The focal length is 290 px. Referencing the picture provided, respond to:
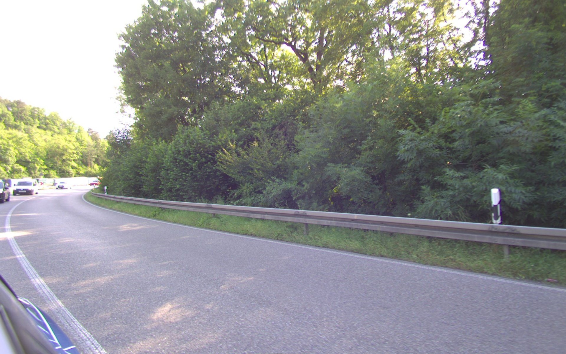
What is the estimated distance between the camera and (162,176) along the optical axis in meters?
15.4

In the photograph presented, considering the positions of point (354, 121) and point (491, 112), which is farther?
point (354, 121)

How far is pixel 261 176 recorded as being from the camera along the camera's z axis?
11.5 metres

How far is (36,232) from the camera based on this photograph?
891 cm

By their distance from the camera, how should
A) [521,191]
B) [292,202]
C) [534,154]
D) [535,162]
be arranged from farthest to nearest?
[292,202] > [535,162] > [534,154] > [521,191]

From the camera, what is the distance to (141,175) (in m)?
20.2

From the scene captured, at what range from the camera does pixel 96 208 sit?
19.1 m

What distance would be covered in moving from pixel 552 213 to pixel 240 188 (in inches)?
379

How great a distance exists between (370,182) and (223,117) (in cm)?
1113

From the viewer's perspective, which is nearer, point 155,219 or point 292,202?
point 292,202

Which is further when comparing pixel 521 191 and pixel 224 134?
pixel 224 134

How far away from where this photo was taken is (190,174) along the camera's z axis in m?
14.6

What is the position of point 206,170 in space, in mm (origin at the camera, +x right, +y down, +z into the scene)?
(-3504, -267, 14283)

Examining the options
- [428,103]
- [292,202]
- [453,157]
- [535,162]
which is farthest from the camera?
[292,202]

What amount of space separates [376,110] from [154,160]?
13.1 metres

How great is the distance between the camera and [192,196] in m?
14.8

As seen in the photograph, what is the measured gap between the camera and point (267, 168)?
12037mm

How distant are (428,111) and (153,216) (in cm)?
1120

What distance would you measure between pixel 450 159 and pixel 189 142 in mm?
12330

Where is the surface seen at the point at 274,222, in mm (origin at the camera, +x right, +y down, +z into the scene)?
(-124, 1301, 8465)

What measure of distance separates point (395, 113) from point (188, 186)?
33.6ft

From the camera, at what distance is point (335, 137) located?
865 cm

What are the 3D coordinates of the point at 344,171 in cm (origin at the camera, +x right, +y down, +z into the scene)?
(171, -12, 769)
